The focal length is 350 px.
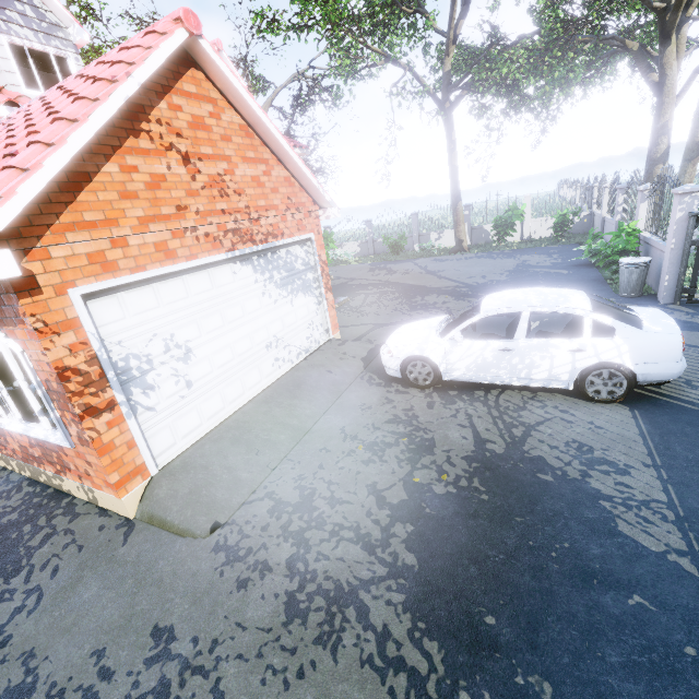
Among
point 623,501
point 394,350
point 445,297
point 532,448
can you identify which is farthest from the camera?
point 445,297

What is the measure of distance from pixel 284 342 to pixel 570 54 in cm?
1394

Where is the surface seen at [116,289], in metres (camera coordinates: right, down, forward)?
(-2.90, -0.74, 4.34)

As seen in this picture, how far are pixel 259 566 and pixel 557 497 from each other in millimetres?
3244

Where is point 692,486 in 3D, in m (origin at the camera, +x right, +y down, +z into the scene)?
(3.59, 1.43, 3.65)

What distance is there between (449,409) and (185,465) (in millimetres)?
4052

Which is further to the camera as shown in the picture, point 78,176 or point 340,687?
point 78,176

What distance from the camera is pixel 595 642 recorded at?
2.57 m

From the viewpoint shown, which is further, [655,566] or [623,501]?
[623,501]

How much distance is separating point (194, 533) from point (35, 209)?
3.86 metres

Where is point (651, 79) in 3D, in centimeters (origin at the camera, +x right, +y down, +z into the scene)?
(1077, -964, 1246)

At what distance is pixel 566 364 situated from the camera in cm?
518

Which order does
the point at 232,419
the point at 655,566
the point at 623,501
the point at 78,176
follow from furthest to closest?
the point at 232,419
the point at 78,176
the point at 623,501
the point at 655,566

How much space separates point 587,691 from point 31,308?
18.4 feet

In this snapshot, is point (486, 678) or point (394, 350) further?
point (394, 350)

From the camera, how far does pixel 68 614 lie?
3.42m

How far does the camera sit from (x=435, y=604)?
2982mm

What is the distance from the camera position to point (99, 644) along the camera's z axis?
3.11m

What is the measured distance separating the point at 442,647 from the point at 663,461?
3.33 m

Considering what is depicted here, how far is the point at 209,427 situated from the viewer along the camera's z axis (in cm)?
564

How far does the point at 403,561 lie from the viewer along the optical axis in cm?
338

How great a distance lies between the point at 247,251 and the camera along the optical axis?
6.13m

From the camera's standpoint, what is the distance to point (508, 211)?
59.1 ft
